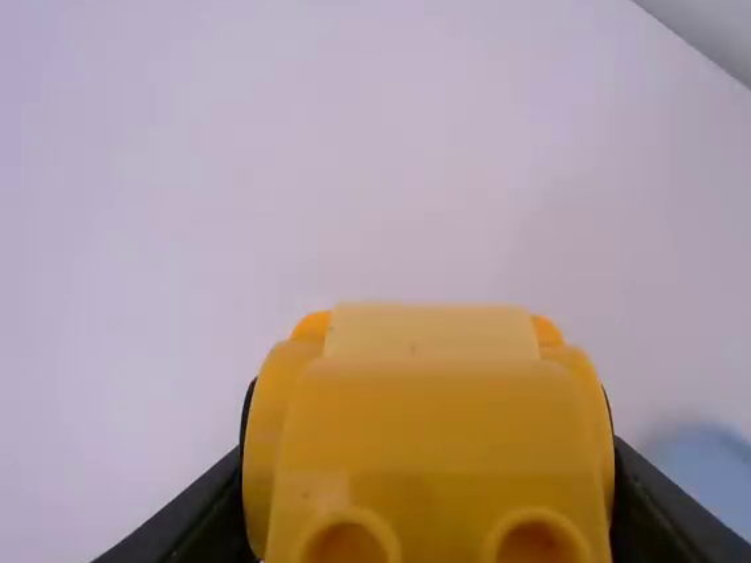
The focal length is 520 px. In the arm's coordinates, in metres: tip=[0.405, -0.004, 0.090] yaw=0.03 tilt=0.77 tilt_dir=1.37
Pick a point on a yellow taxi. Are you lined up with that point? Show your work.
Yellow taxi: at (432, 444)
Where the gripper would land, going straight down: (429, 469)
Gap right in the picture ≈ -0.007 m
Gap up in the picture ≈ 0.005 m
Picture right, in the arm's axes = (cos(yaw), sin(yaw)) = (cos(0.03), sin(0.03)) = (1.000, 0.030)
Picture up, in the arm's axes = (-sin(yaw), cos(yaw)) = (-0.030, 1.000)
Move = gap right * picture right + gap up * picture up = -0.007 * (1.000, 0.030) + 0.005 * (-0.030, 1.000) = (-0.007, 0.005) m
Goal = tip + move = (0.405, -0.004) + (-0.007, 0.005) = (0.398, 0.001) m
Distance to move = sqrt((-0.007)^2 + 0.005^2) = 0.009 m
Lined up (within 0.02 m)? 0.009 < 0.02, so yes
